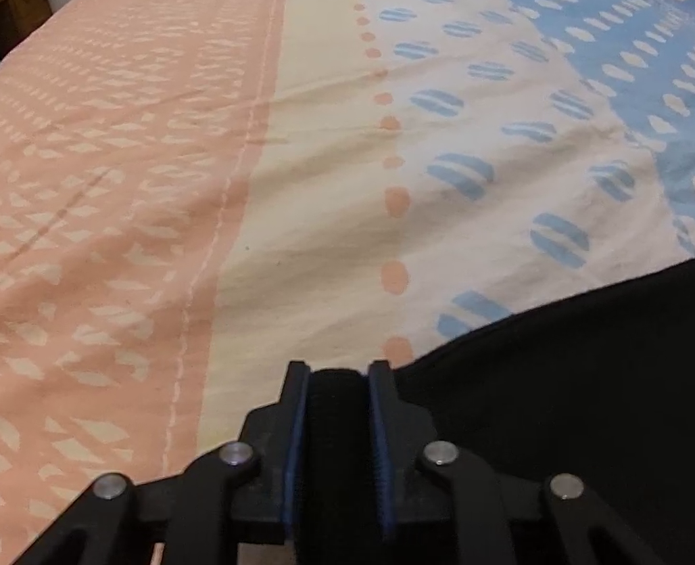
Is it the case that the surface at (81, 484) is closer to the camera than the surface at (451, 78)? Return a boolean. -> True
From this vantage point, how far off is the surface at (374, 26)? Measure in cm. No need to be exact. -> Approximately 28 centimeters.
depth check: the bedspread near (145, 229) vs the surface at (203, 323), which is farther -> The bedspread near (145, 229).
